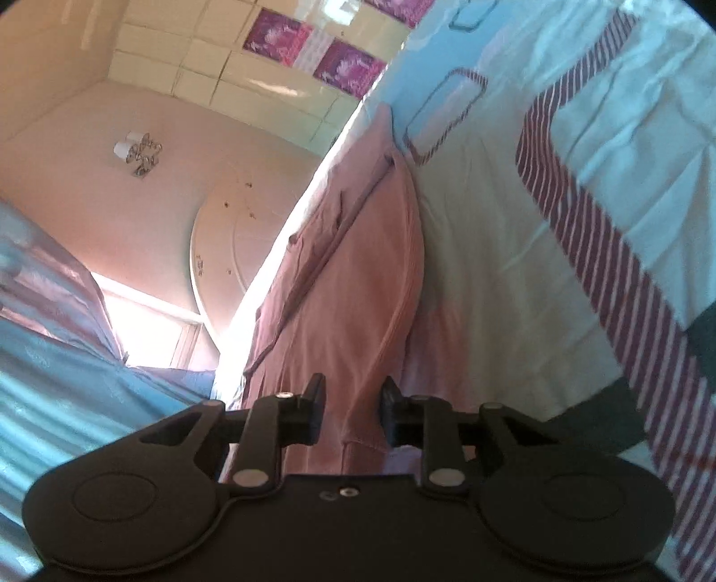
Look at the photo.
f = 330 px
Q1. Could you estimate how much farther the point at 228,283 is from the camera than the point at 475,305, in centimeters?
A1. 122.5

Q2. Which sits in front relative to the camera, the bedspread at 559,224 or the point at 525,170?
A2. bedspread at 559,224

Q3. Depth to the point at 430,156, please. Use centimeters.
A3. 26.2

Q4. The point at 590,72 closer than 30 cm to the lens? (yes/no)
A4. yes

Q5. closer one? the point at 98,265 / the point at 91,335
A5. point at 91,335

Q6. Find the real distance, not the image one, between the bedspread at 559,224 and the point at 228,283. Use centimeters.
A6. 143.5

